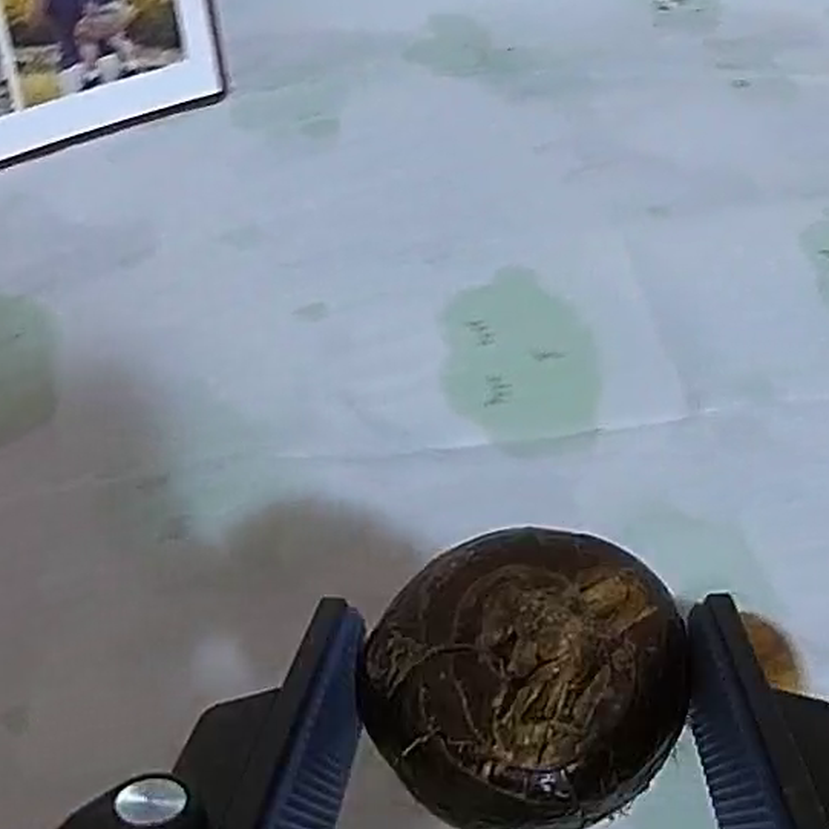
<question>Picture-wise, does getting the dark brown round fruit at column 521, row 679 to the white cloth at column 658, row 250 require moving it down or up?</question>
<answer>up</answer>
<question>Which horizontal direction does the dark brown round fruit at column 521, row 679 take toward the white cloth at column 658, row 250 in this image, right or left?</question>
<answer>right</answer>
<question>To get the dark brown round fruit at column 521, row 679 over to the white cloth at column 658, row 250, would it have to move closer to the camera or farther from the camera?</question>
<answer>farther</answer>
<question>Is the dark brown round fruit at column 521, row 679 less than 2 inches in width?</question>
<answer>yes</answer>
